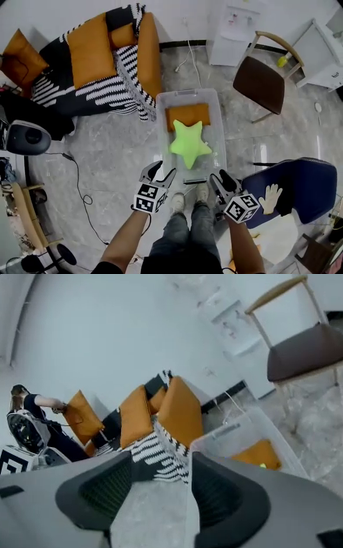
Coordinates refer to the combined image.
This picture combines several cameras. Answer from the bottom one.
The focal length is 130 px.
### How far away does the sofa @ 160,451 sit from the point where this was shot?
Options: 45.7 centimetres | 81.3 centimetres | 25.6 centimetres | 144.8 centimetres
81.3 centimetres

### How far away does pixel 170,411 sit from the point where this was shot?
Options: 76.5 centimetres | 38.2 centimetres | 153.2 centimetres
76.5 centimetres

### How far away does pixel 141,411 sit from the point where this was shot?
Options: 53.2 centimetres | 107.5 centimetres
107.5 centimetres

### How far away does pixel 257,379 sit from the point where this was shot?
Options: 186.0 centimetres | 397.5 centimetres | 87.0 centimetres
87.0 centimetres

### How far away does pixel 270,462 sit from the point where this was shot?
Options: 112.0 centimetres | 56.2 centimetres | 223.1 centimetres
56.2 centimetres

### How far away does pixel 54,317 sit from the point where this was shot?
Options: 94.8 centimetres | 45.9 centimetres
94.8 centimetres

